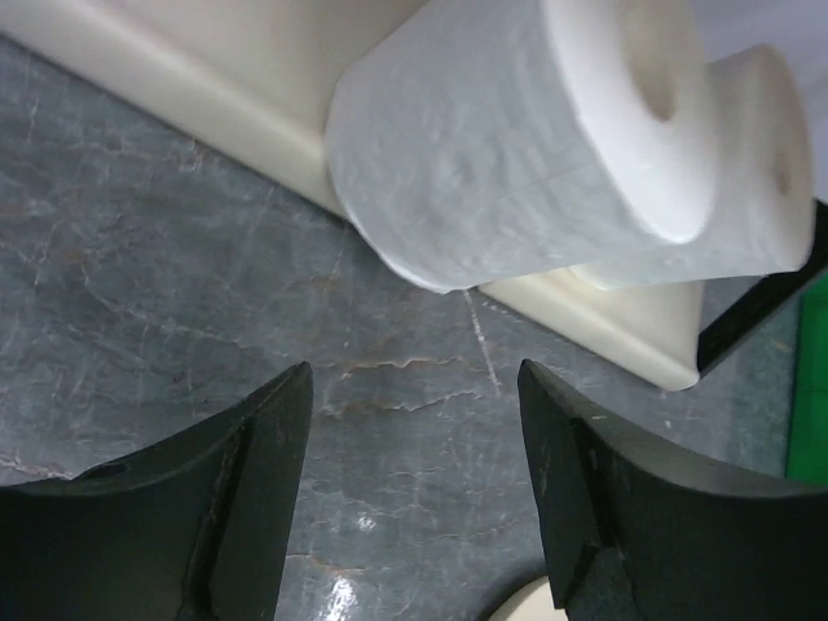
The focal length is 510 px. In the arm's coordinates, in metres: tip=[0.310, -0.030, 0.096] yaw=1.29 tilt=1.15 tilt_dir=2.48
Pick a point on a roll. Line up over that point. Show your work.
Roll: pixel (510, 139)
Going straight down, the gripper lands at: (292, 378)
Offset right in the picture ≈ 0.009 m
Offset up in the picture ≈ 0.064 m
Picture right, in the arm's axes = (cos(yaw), sin(yaw)) = (cos(1.29), sin(1.29)) = (0.277, 0.961)
Picture up, in the arm's axes = (-sin(yaw), cos(yaw)) = (-0.961, 0.277)
Move = offset right × picture right + offset up × picture up = 0.009 × (0.277, 0.961) + 0.064 × (-0.961, 0.277) = (-0.059, 0.026) m
Goal = tip + move = (0.310, -0.030) + (-0.059, 0.026) = (0.251, -0.004) m
Length of the move = √((-0.059)² + 0.026²) = 0.064 m
Lined up already (within 0.02 m)? 0.064 ≥ 0.02, so no
